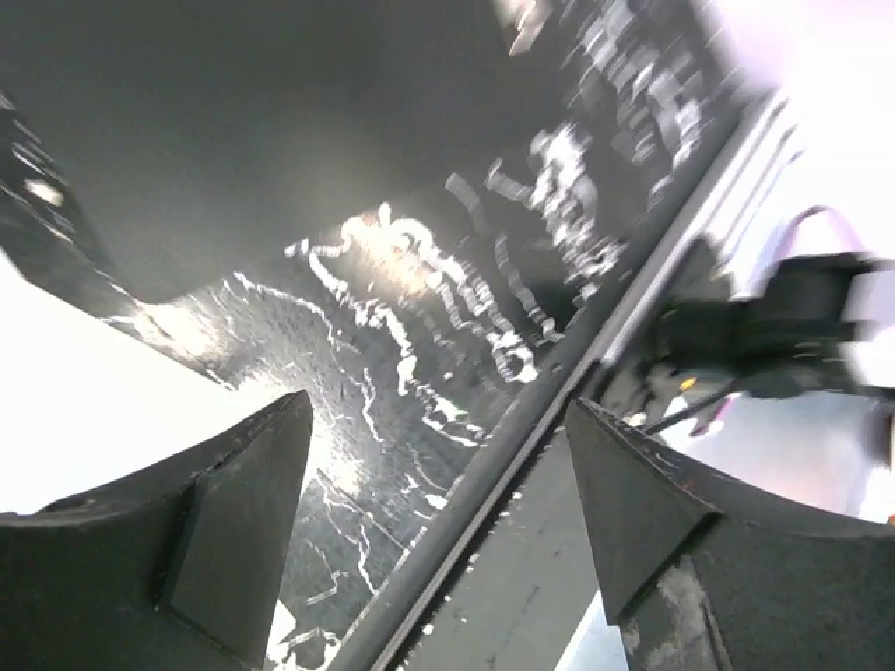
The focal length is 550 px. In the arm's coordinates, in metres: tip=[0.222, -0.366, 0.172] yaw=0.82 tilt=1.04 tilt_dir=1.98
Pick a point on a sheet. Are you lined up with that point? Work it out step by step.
Sheet: at (84, 406)
Going straight down, the gripper lands at: (273, 387)
Error right in the image ≈ -0.081 m
Error up in the image ≈ -0.007 m
Image right, in the arm's axes = (cos(yaw), sin(yaw)) = (cos(0.82), sin(0.82)) = (0.682, 0.731)
Image up, in the arm's axes = (-sin(yaw), cos(yaw)) = (-0.731, 0.682)
Move = error right × image right + error up × image up = -0.081 × (0.682, 0.731) + (-0.007) × (-0.731, 0.682) = (-0.050, -0.064) m
Goal = tip + move = (0.222, -0.366) + (-0.050, -0.064) = (0.172, -0.430) m
Length of the move = √((-0.050)² + (-0.064)²) = 0.081 m
Lined up (within 0.02 m)? 0.081 ≥ 0.02, so no
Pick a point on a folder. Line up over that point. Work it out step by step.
Folder: at (281, 126)
Going straight down, the gripper lands at: (273, 387)
Error right in the image ≈ -0.001 m
Error up in the image ≈ 0.133 m
Image right, in the arm's axes = (cos(yaw), sin(yaw)) = (cos(0.82), sin(0.82)) = (0.682, 0.731)
Image up, in the arm's axes = (-sin(yaw), cos(yaw)) = (-0.731, 0.682)
Move = error right × image right + error up × image up = -0.001 × (0.682, 0.731) + 0.133 × (-0.731, 0.682) = (-0.098, 0.090) m
Goal = tip + move = (0.222, -0.366) + (-0.098, 0.090) = (0.124, -0.276) m
Length of the move = √((-0.098)² + 0.090²) = 0.133 m
Lined up to begin with (within 0.02 m)? 0.133 ≥ 0.02, so no
